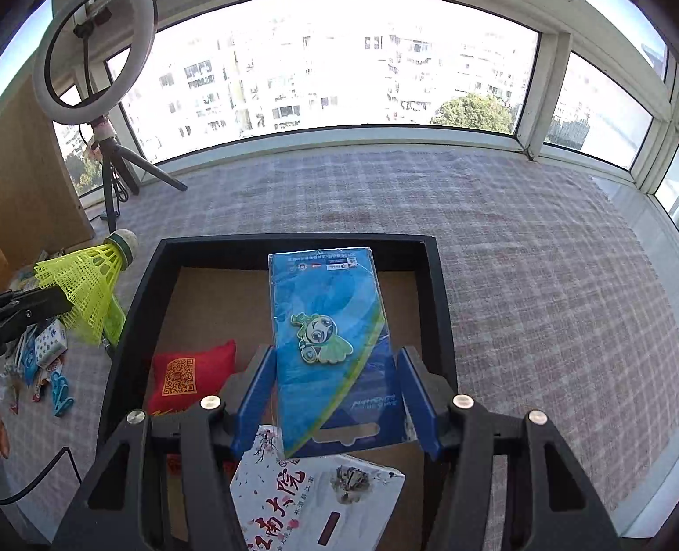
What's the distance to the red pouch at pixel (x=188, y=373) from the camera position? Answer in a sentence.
The distance from the camera to the red pouch at pixel (x=188, y=373) is 7.6 inches.
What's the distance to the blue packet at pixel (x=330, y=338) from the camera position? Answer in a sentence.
The distance from the camera to the blue packet at pixel (x=330, y=338) is 4.9 inches.
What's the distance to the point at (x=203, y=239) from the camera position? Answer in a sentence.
The distance from the camera to the point at (x=203, y=239) is 11.0 inches.
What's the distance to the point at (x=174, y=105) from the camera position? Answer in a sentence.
The distance from the camera to the point at (x=174, y=105) is 14.5 inches.
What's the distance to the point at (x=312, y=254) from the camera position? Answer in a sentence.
The distance from the camera to the point at (x=312, y=254) is 5.9 inches.
